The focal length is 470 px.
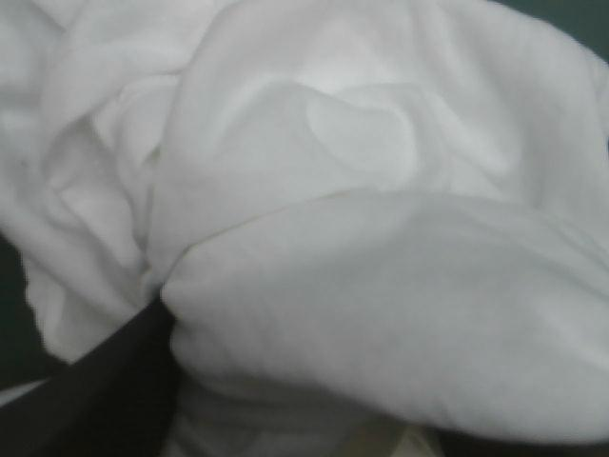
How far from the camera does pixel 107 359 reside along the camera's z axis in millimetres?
85

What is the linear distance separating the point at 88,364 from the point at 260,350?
0.03 metres

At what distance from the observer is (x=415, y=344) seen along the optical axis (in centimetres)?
7.8

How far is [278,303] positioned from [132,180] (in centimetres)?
5.0

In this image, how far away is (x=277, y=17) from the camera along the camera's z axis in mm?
118

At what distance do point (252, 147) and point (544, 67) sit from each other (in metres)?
0.08

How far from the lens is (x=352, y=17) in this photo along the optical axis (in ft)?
0.40

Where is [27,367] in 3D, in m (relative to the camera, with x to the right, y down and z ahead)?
(-0.085, 0.051, 0.149)

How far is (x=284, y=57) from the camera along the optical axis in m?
0.12

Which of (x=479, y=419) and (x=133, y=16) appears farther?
(x=133, y=16)

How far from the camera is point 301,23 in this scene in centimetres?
11.9

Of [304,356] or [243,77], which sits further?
[243,77]

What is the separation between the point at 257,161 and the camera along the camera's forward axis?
10.3 cm

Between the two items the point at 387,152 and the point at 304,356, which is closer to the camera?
the point at 304,356

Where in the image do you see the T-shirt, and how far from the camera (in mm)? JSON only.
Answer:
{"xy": [362, 287], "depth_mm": 87}

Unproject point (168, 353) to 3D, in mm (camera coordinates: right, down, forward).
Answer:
(-29, 33, 104)

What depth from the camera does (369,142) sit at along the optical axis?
0.370ft

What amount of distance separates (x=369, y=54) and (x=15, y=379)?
145 mm
